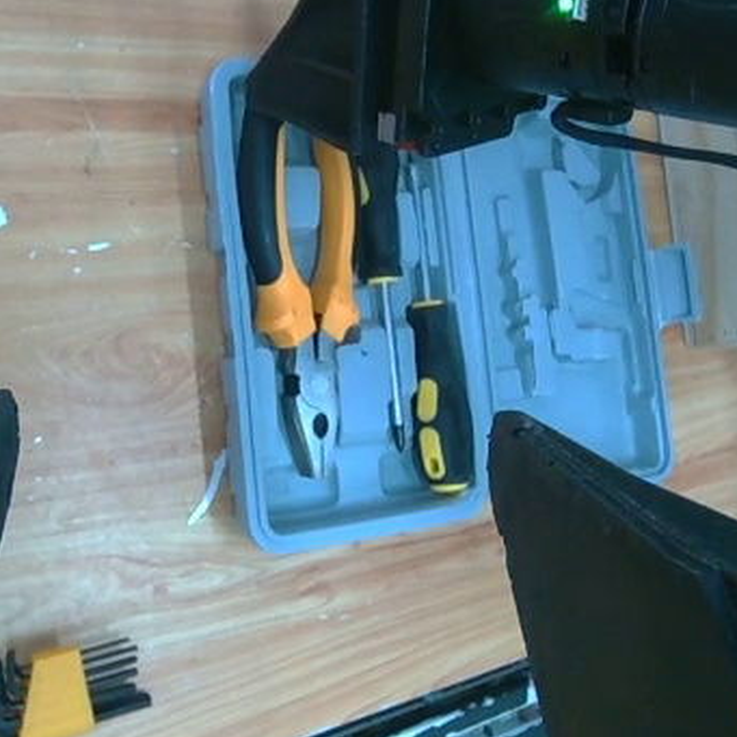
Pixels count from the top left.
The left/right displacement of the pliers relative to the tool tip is 1.9 cm to the right.
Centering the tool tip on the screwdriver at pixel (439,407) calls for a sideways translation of 7.9 cm to the right.
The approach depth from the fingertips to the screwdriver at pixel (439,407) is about 12.8 cm.
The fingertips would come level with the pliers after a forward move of 13.8 cm.
